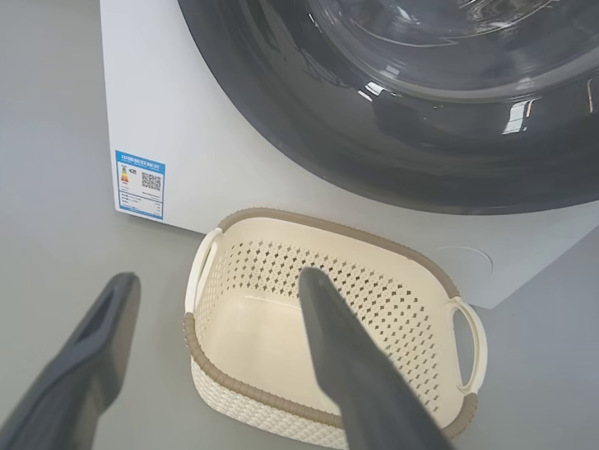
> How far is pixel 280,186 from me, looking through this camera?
486 millimeters.
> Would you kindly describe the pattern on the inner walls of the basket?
The inner walls have rows of small holes punched through them.
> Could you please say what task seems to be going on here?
The gripper seems to be doing a laundry task, positioned over an empty basket in front of a washing machine.
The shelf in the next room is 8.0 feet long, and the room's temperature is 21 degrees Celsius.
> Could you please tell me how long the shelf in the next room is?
8.0 feet
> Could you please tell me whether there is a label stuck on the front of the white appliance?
Yes, there is a blue and white label on the front of the appliance.
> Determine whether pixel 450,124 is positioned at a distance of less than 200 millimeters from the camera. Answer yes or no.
No.
